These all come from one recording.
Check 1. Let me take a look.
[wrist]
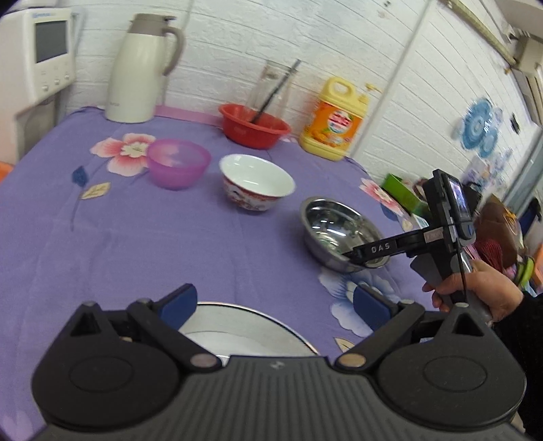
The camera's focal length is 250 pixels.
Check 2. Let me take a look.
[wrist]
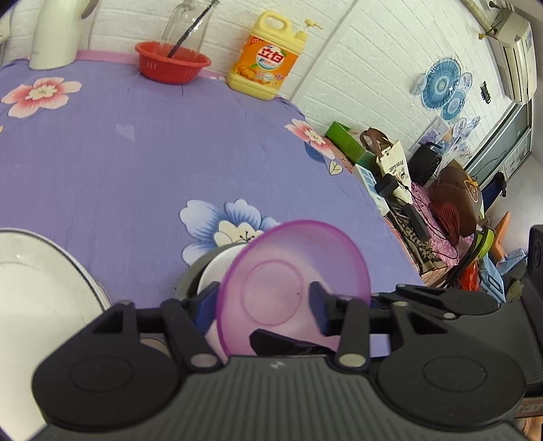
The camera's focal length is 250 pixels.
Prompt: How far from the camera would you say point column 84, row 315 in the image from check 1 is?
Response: approx. 70 millimeters

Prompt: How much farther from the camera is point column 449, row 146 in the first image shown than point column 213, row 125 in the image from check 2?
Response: 589 millimeters

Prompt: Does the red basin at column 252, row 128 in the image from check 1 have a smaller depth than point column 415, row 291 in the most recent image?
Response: no

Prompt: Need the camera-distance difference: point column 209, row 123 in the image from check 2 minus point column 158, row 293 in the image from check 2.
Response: approx. 219 millimeters

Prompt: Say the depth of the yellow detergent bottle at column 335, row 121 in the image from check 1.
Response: approx. 647 millimeters

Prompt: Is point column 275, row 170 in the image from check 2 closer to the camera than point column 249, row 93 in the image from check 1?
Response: yes

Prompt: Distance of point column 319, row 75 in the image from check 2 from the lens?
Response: approx. 735 millimeters

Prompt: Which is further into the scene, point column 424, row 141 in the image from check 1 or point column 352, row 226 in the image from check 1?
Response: point column 424, row 141 in the image from check 1

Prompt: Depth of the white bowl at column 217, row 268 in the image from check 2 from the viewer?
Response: approx. 165 millimeters

